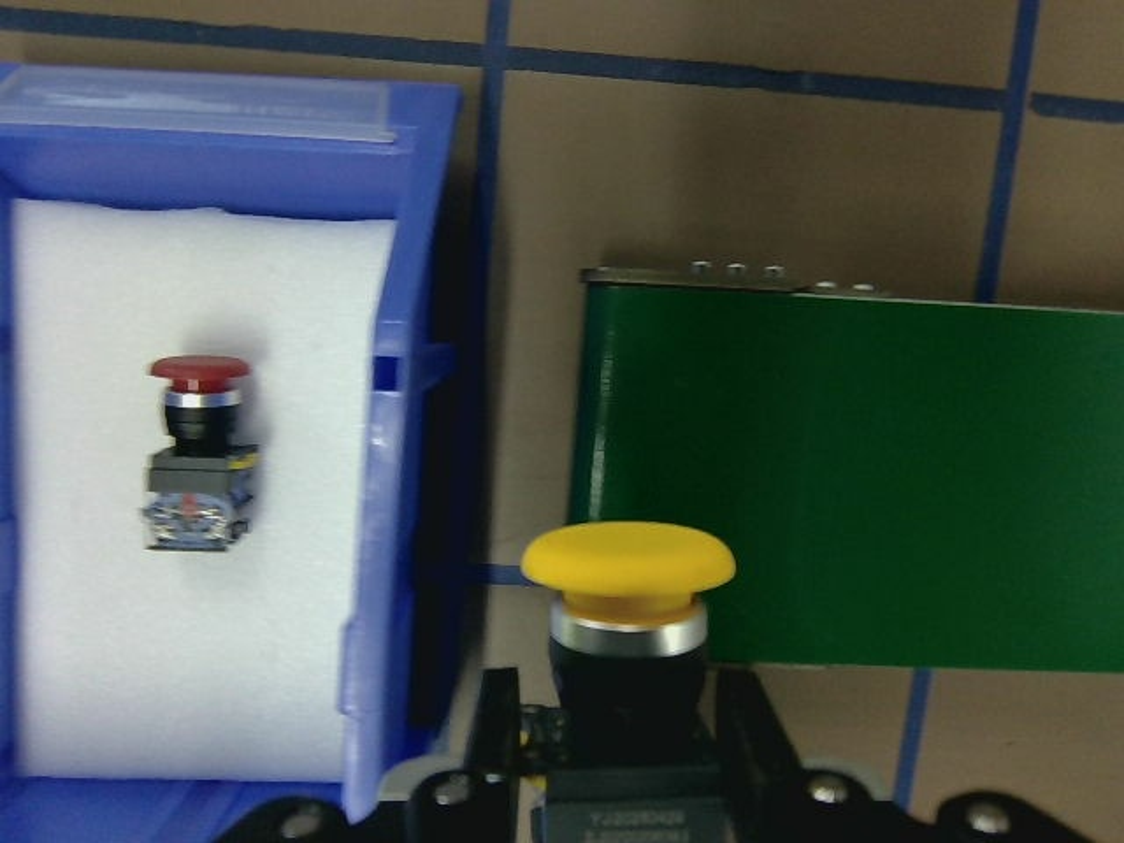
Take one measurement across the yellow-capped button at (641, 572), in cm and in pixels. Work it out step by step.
True span ≈ 4.2 cm
Opposite edges: (524, 572), (733, 572)
Span in the image = 733 − 524 = 209 px
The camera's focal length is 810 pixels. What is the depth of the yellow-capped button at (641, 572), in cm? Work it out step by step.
Depth = focal length × true span / span in the image = 810 × 4.2 / 209 = 16.3 cm
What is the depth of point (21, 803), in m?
0.35
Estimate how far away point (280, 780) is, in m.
0.38
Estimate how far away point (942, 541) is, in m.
0.33
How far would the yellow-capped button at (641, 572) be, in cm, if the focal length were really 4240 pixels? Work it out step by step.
Depth = focal length × true span / span in the image = 4240 × 4.2 / 209 = 85.2 cm
